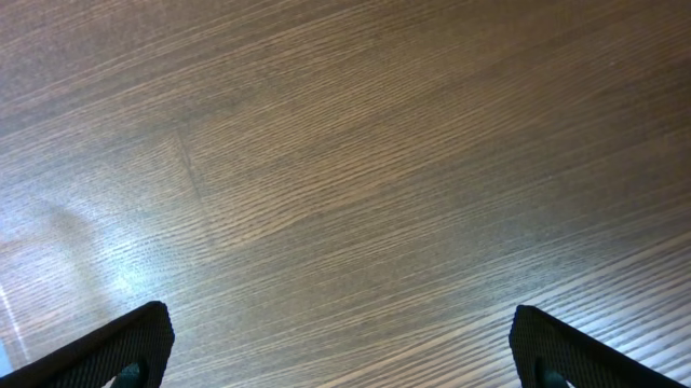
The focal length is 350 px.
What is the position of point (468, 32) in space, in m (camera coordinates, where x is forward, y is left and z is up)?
(0.268, -0.097, 0.123)

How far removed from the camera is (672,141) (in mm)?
262

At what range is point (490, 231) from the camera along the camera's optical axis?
26.1 centimetres

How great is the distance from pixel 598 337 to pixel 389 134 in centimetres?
21.7

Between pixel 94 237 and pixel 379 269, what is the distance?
0.219 m

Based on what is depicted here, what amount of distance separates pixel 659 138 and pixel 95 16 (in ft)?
1.459

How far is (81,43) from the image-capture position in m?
0.272

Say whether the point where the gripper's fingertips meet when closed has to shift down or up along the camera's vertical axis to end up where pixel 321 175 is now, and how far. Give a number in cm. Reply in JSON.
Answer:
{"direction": "up", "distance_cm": 4.8}

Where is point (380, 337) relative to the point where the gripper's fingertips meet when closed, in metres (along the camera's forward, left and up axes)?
(0.165, -0.029, -0.073)

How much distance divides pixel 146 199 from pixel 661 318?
0.396 metres

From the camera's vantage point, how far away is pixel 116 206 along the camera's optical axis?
0.874ft

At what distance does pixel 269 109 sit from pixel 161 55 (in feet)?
0.313

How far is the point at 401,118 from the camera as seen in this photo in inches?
10.46

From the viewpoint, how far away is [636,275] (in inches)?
10.19

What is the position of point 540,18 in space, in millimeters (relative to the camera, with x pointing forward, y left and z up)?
(268, -153, 134)

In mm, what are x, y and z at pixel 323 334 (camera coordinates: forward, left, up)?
(260, 14, -106)

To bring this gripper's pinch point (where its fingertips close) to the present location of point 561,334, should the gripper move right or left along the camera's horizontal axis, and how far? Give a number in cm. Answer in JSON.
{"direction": "right", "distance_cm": 4.7}

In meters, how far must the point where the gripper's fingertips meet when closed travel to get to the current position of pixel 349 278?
0.170

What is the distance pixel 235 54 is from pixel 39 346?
0.880 ft

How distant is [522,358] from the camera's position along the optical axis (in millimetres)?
90

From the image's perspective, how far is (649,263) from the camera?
10.20 inches

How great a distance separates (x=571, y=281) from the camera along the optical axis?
259mm
